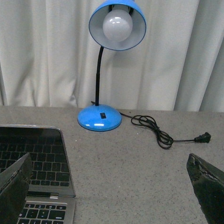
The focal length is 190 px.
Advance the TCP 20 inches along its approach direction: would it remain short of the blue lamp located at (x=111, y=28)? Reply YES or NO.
NO
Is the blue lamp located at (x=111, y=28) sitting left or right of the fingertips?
From what I can see, right.
